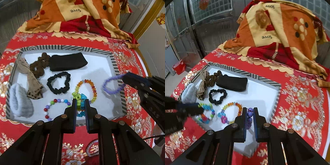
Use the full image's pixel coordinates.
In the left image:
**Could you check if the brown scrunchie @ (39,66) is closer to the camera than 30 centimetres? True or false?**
true

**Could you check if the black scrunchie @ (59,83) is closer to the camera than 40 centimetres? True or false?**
true

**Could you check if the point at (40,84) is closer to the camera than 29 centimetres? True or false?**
true

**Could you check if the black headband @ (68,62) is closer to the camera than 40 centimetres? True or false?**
true

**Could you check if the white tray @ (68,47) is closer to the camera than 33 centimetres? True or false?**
true

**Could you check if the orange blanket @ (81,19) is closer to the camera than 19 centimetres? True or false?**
false

